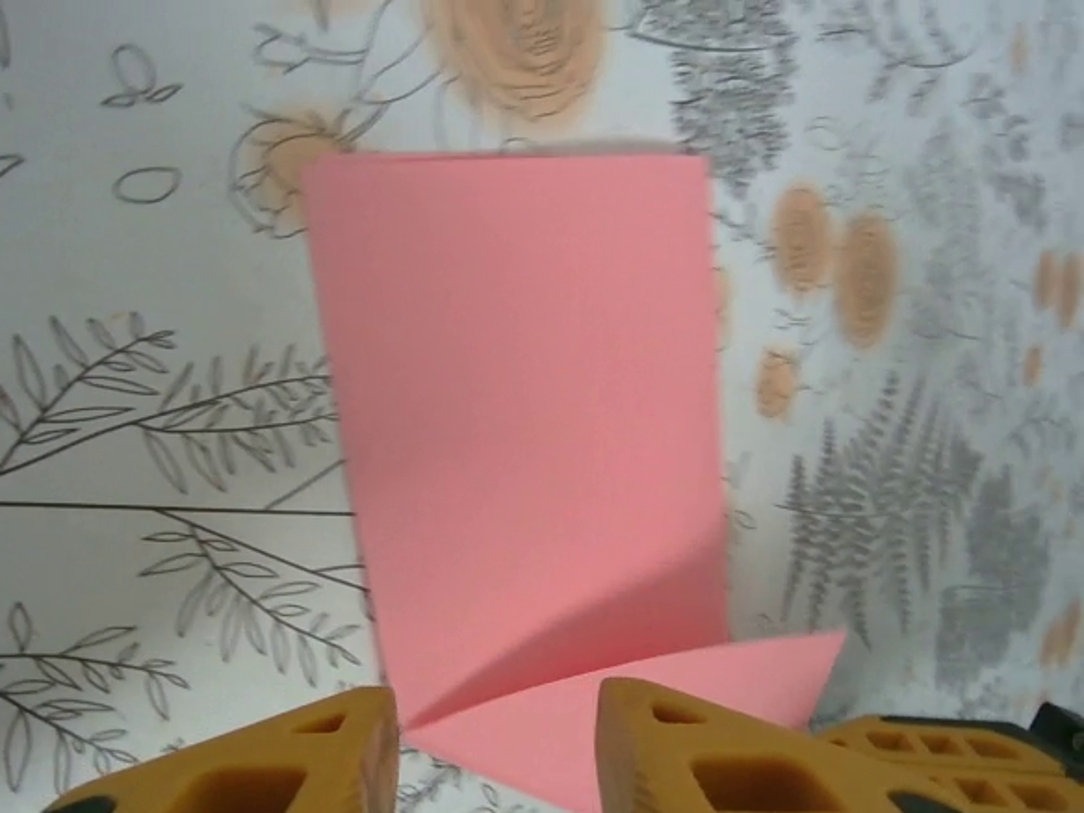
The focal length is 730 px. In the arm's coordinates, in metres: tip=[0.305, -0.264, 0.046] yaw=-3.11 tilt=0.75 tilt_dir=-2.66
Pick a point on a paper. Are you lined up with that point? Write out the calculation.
Paper: at (520, 314)
Where the gripper would land, going straight down: (350, 630)
Error right in the picture ≈ 0.039 m
Error up in the picture ≈ 0.053 m
Picture right, in the arm's axes = (cos(yaw), sin(yaw)) = (cos(-3.11), sin(-3.11)) = (-1.000, -0.032)
Picture up, in the arm's axes = (-sin(yaw), cos(yaw)) = (0.032, -1.000)
Move = error right × picture right + error up × picture up = 0.039 × (-1.000, -0.032) + 0.053 × (0.032, -1.000) = (-0.037, -0.054) m
Goal = tip + move = (0.305, -0.264) + (-0.037, -0.054) = (0.268, -0.318) m
Distance to move = √((-0.037)² + (-0.054)²) = 0.065 m
Lined up (within 0.02 m)? 0.065 ≥ 0.02, so no
